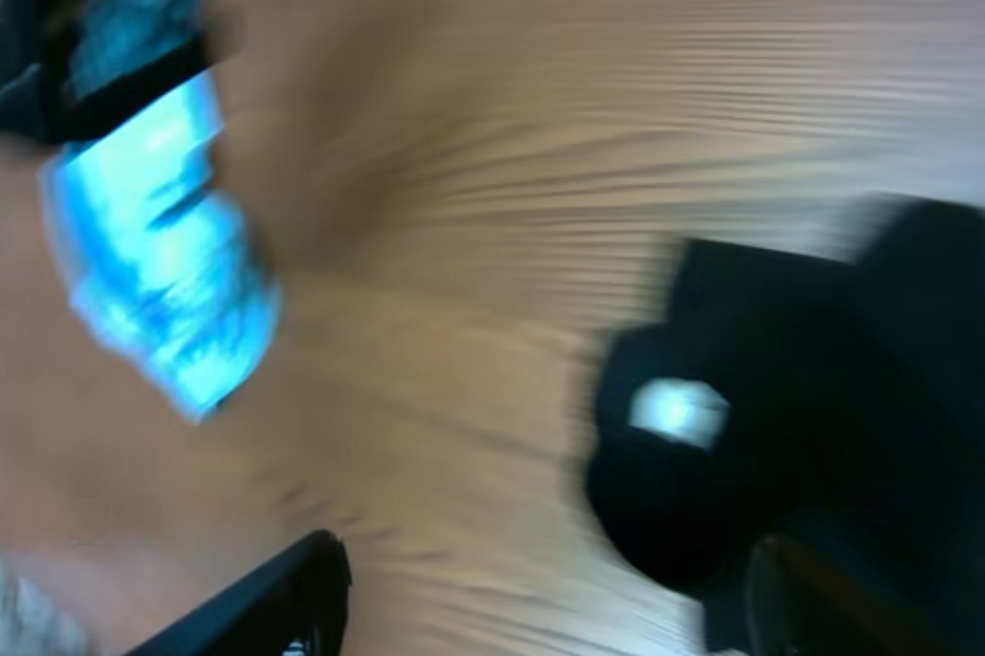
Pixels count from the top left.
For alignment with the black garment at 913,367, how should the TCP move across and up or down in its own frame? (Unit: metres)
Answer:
0.169 m to the right, 0.059 m down
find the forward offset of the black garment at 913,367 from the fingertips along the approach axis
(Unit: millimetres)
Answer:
182 mm
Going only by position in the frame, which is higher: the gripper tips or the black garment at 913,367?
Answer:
the black garment at 913,367
